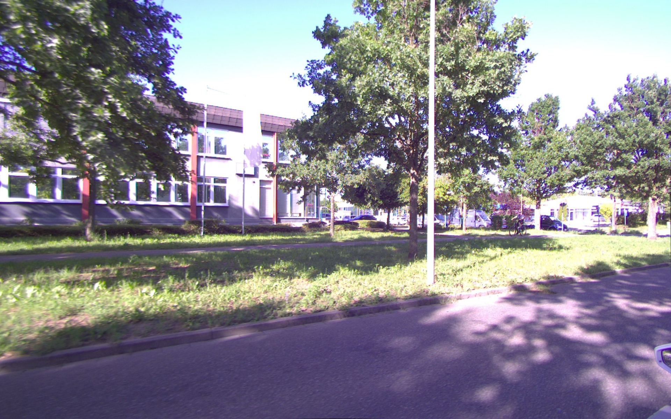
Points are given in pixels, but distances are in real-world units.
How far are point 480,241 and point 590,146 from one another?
13781mm

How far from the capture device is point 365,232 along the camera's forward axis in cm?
2234

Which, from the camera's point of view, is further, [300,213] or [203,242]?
[300,213]

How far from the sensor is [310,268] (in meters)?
8.84

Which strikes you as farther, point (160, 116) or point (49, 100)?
point (49, 100)

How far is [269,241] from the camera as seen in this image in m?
16.0

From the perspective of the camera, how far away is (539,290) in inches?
294

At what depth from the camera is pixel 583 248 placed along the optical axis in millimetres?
14790

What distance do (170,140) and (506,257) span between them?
32.7 ft

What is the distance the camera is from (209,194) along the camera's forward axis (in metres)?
24.4

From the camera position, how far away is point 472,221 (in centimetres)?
4447

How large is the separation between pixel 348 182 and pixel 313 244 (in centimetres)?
510

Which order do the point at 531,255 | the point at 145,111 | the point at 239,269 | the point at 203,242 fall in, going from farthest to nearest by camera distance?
the point at 203,242 → the point at 531,255 → the point at 239,269 → the point at 145,111

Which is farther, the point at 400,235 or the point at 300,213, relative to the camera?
the point at 300,213

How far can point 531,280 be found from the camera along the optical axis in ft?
26.1

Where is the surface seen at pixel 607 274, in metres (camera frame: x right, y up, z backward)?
(7.25, -1.62, -9.24)

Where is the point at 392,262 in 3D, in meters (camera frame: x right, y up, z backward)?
(1.55, -1.38, -9.82)

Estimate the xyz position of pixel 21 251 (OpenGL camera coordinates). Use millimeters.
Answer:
(-10313, -1231, -11196)

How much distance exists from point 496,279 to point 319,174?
13441 mm

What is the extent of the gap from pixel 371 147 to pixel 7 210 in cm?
2092

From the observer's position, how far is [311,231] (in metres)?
22.1

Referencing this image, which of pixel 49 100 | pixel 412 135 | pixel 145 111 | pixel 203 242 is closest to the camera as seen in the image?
pixel 145 111

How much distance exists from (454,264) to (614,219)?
168 feet
